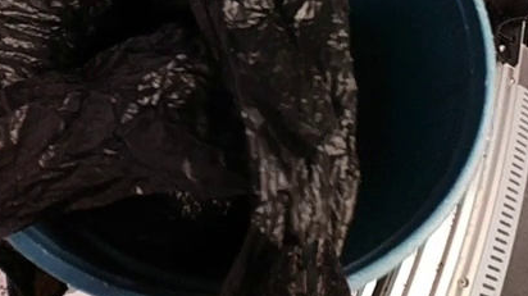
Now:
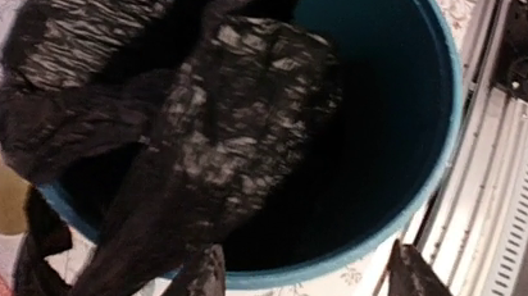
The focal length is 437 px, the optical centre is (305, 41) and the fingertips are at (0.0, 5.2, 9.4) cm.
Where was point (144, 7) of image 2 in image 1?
out of view
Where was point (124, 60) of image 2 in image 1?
[72, 38]
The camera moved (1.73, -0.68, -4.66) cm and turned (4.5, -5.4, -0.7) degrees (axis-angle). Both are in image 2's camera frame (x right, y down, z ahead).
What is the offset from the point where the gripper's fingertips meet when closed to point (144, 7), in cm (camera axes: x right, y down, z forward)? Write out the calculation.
In image 1: out of view, so can't triangulate
Depth ≈ 24.5 cm
Right of the camera ≈ -9.5 cm
Down from the camera ≈ -2.0 cm
From the fingertips = (right, down, depth) − fingertips = (-9.5, -2.0, 24.5) − (0.0, 5.2, 9.4) = (-9.5, -7.2, 15.1) cm
If I closed now, would that point be between the fingertips? no
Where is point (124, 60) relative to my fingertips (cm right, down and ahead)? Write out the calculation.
In image 1: (72, 38)
Lens distortion: too large to triangulate
Depth ≈ 23.3 cm
Right of the camera ≈ -10.2 cm
Down from the camera ≈ 1.1 cm
From the fingertips = (right, down, depth) − fingertips = (-10.2, 1.1, 23.3) − (0.0, 5.2, 9.4) = (-10.2, -4.1, 13.9) cm
If I closed now, would that point be between the fingertips? no
